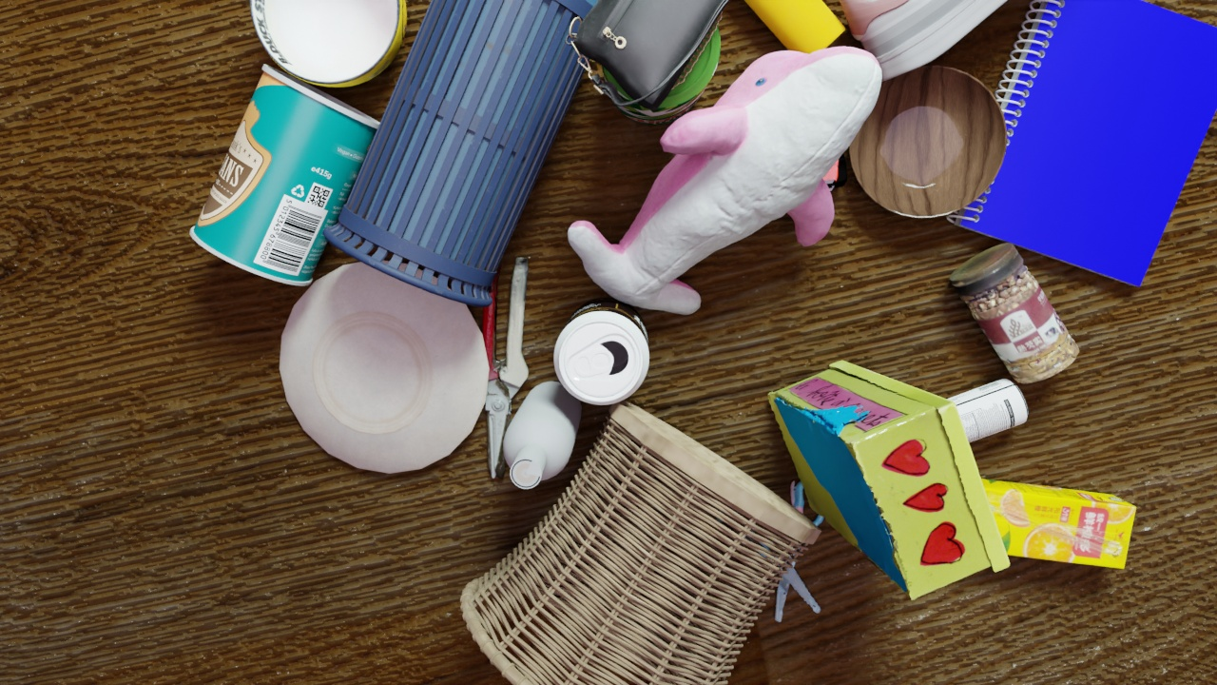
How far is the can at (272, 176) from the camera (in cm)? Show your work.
Edges: (322, 92), (244, 269)
Actual size ≈ 15.6 cm
Size in the image = √((322 − 244)² + (269 − 92)²) = 193 px
Focal length ≈ 870 px
Distance = focal length × actual size / size in the image = 870 × 15.6 / 193 = 70.3 cm
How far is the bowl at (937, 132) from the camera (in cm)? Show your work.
Edges: (849, 146), (1006, 145)
Actual size ≈ 12.7 cm
Size in the image = √((1006 − 849)² + (146 − 145)²) = 157 px
Distance = focal length × actual size / size in the image = 870 × 12.7 / 157 = 70.4 cm
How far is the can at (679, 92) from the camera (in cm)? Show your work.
Edges: (596, 87), (721, 38)
Actual size ≈ 10.1 cm
Size in the image = √((721 − 596)² + (87 − 38)²) = 134 px
Distance = focal length × actual size / size in the image = 870 × 10.1 / 134 = 65.6 cm
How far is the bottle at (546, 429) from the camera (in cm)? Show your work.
Edges: (568, 393), (513, 484)
Actual size ≈ 8.3 cm
Size in the image = √((568 − 513)² + (484 − 393)²) = 106 px
Distance = focal length × actual size / size in the image = 870 × 8.3 / 106 = 68.1 cm
